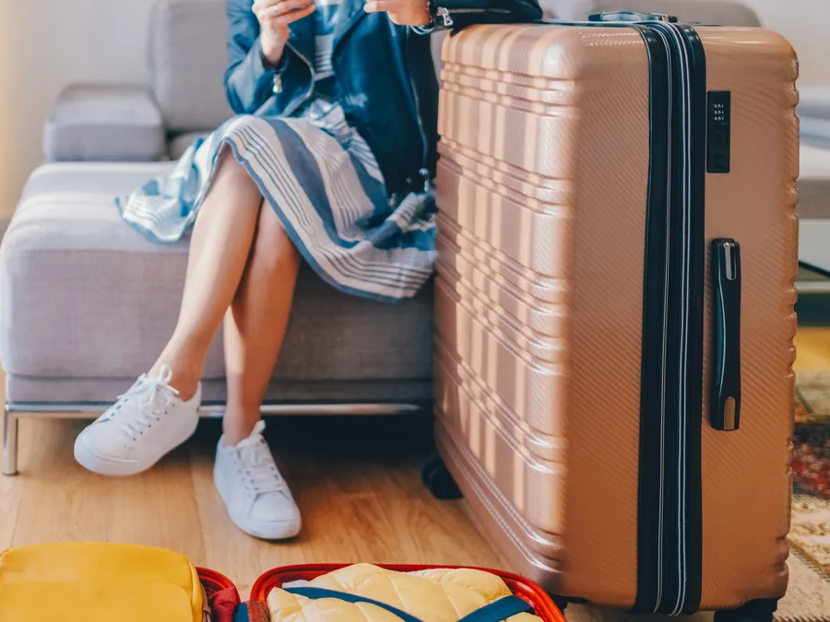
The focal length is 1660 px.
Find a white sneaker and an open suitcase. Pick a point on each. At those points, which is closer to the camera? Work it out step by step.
White sneaker: pixel (138, 428), depth ≈ 257.6 cm
Open suitcase: pixel (287, 577), depth ≈ 229.0 cm
Depths: 229.0 < 257.6
Answer: open suitcase
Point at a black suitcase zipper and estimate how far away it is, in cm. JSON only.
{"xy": [671, 313], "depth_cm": 219.9}
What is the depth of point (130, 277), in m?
2.81
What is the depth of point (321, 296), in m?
2.84
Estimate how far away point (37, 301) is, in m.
2.81
